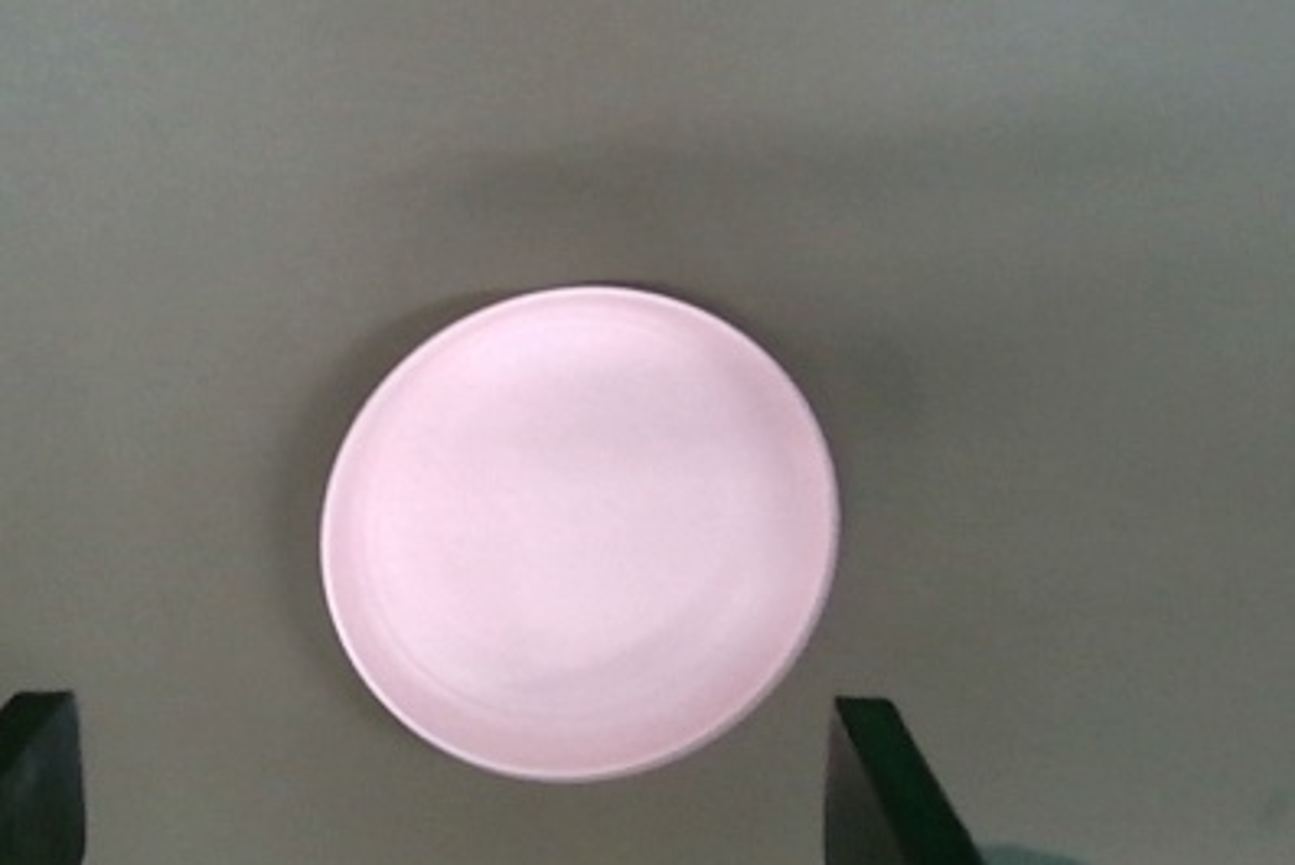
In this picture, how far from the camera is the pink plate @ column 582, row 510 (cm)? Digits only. 50.6
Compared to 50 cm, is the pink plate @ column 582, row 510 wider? nope
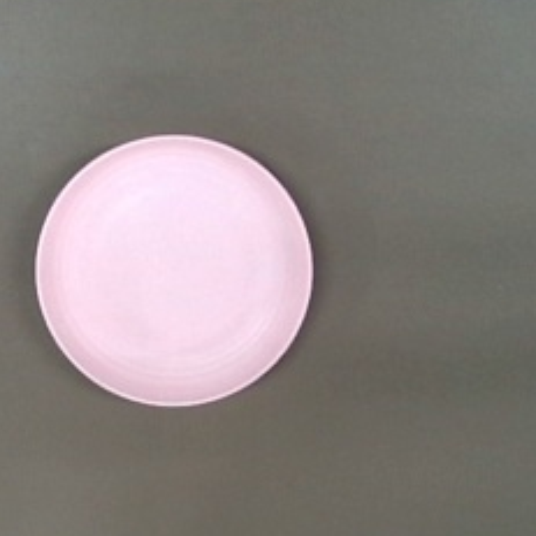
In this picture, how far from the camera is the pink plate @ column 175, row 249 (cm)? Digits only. 66.5
